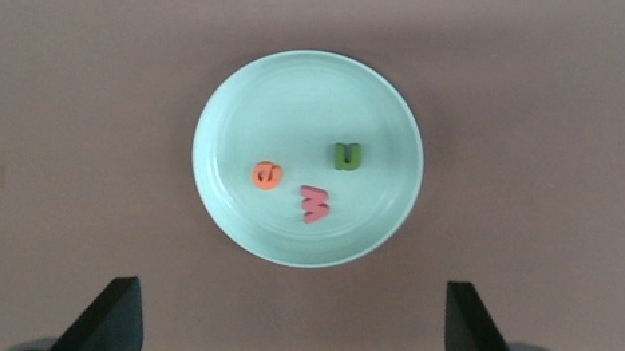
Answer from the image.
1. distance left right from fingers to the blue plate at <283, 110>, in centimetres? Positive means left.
3.0
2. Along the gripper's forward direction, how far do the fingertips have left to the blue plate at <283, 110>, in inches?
11.9
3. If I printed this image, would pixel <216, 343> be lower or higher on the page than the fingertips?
lower
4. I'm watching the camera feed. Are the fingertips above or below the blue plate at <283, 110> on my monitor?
below
